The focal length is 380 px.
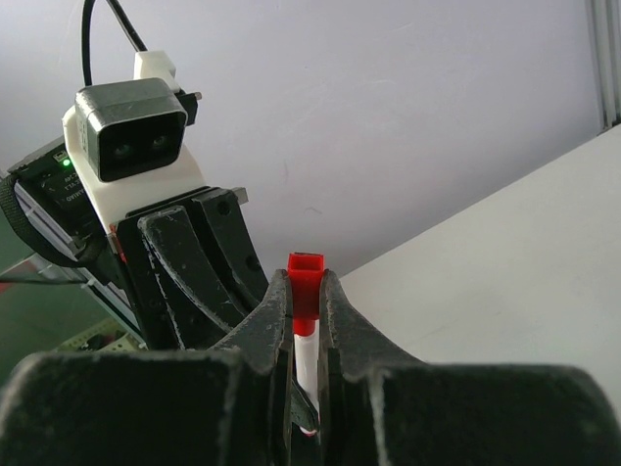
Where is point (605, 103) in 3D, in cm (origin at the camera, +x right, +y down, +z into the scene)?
(57.7, -25.4, 73.5)

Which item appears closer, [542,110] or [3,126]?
[3,126]

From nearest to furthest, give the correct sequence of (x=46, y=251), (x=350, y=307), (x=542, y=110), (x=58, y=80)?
(x=350, y=307)
(x=46, y=251)
(x=58, y=80)
(x=542, y=110)

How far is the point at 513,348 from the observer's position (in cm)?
45.1

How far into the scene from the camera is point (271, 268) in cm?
78.1

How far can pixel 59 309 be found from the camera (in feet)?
2.755

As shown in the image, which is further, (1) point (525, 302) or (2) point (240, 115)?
(2) point (240, 115)

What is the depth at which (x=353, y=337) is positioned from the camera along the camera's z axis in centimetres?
8.4

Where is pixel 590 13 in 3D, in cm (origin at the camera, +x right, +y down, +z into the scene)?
(49.2, -38.7, 66.3)

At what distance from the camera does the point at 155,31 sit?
1.884ft

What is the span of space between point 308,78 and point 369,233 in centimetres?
32.1

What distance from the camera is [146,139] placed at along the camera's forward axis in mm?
177

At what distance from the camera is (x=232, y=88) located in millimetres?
626

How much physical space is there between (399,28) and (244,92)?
277 mm

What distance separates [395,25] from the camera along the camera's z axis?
0.625m

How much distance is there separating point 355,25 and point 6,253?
2.250 feet

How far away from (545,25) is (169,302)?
30.86 inches

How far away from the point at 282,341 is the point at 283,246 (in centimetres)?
67.9

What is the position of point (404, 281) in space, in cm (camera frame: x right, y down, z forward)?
(15.6, 8.1, 63.5)

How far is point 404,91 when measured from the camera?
67.2cm

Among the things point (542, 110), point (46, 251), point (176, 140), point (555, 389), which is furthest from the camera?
point (542, 110)

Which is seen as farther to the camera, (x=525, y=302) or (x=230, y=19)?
(x=230, y=19)

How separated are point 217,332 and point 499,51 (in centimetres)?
70.9
